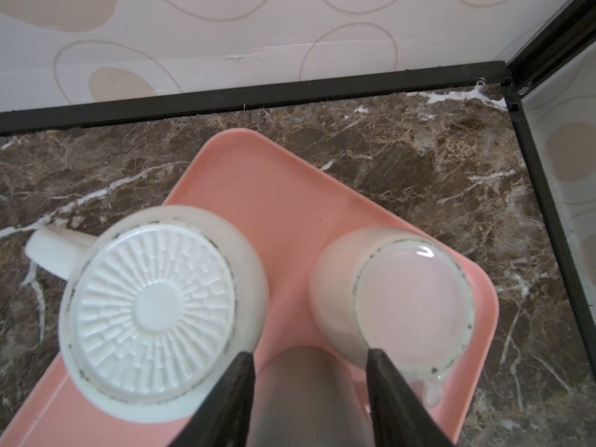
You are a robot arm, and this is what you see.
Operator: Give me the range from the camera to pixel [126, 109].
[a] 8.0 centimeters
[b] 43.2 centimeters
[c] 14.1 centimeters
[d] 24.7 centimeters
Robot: [d]
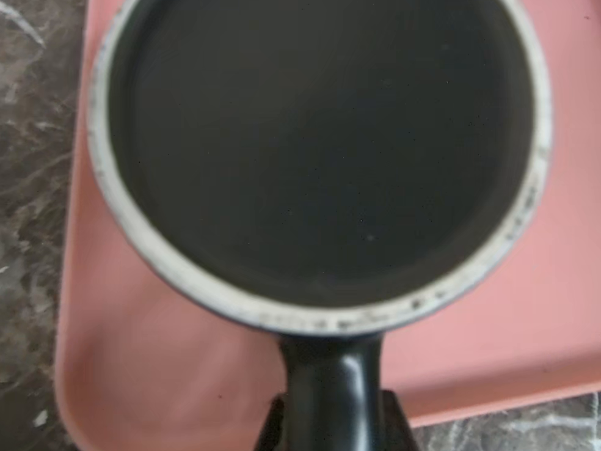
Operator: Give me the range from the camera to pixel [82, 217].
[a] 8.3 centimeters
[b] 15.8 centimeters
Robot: [b]
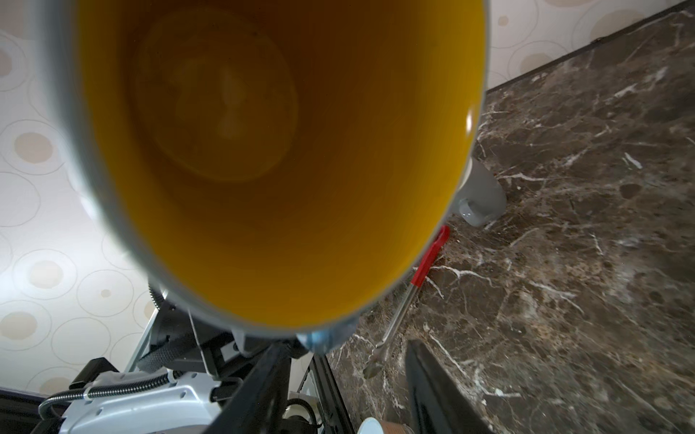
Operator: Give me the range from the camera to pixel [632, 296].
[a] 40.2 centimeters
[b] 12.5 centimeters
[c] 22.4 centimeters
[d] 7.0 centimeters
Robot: [c]
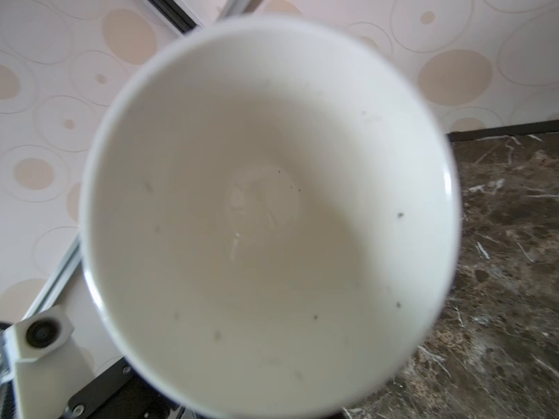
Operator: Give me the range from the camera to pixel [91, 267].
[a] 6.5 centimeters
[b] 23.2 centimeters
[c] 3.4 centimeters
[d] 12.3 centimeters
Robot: [a]
